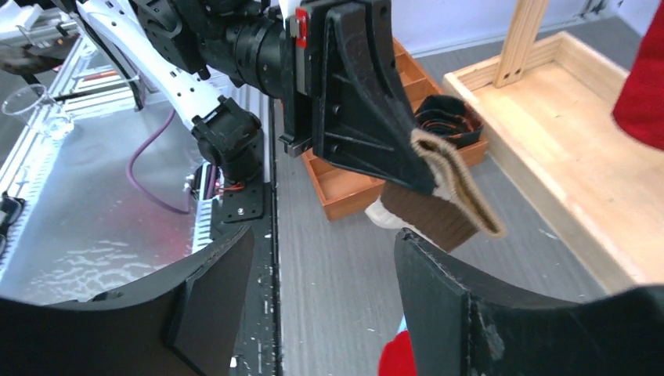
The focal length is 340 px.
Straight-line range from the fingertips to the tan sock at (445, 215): 0.111 meters.
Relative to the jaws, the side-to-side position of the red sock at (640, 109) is 0.274 meters to the right.
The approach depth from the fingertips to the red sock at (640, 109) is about 0.159 meters.
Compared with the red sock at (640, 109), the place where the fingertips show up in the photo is lower.
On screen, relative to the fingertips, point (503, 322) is lower.
